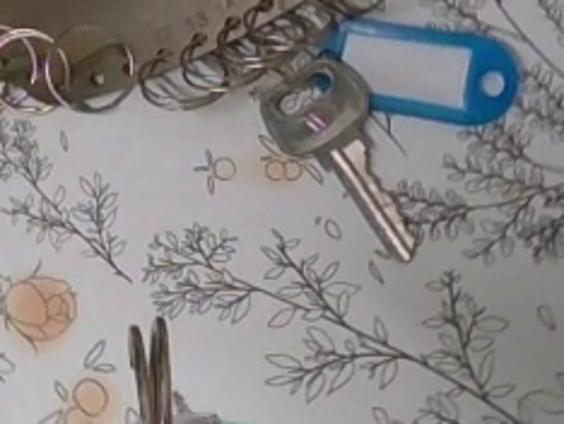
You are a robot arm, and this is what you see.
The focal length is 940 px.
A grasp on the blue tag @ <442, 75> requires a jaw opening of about 22 mm.
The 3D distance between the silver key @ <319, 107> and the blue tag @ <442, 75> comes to 30 mm.
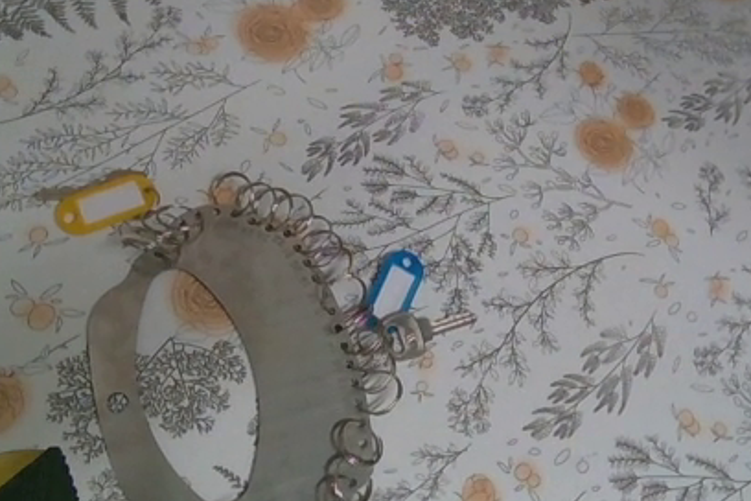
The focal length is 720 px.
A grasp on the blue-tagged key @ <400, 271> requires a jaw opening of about 23 mm.
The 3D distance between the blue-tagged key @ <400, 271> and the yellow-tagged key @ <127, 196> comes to 146 mm.
